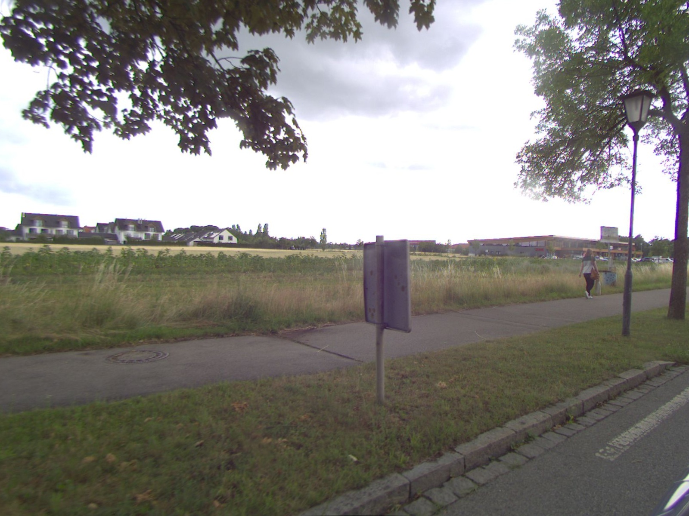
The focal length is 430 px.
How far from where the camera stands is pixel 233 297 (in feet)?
27.3

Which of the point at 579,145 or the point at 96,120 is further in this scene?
the point at 579,145

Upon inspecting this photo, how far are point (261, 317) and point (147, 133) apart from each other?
168 inches

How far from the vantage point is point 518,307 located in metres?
11.6

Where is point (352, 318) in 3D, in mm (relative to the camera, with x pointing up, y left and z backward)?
(-1250, -177, -9193)

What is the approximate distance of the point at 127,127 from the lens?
4477 mm

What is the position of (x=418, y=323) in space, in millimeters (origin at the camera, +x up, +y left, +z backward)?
(-1306, -1537, -8820)

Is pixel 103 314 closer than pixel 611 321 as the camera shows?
Yes

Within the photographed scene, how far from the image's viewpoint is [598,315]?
993 centimetres

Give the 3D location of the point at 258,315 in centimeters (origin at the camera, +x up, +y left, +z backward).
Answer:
(-105, 164, -824)

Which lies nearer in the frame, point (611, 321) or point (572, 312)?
point (611, 321)

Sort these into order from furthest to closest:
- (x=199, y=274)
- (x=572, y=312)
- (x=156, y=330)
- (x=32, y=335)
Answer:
(x=199, y=274), (x=572, y=312), (x=156, y=330), (x=32, y=335)

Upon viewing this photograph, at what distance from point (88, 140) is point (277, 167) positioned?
184 centimetres

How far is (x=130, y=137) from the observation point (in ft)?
14.8

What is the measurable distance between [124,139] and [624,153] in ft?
41.1

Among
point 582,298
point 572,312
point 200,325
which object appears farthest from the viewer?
point 582,298

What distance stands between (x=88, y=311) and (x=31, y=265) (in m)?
17.4

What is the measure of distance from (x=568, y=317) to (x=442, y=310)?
2.91 metres

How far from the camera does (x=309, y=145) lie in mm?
4088

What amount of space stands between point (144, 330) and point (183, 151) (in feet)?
11.7

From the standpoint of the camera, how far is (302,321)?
8.51m

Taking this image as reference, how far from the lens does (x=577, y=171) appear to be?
12012mm

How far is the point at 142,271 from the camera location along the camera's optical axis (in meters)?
22.2
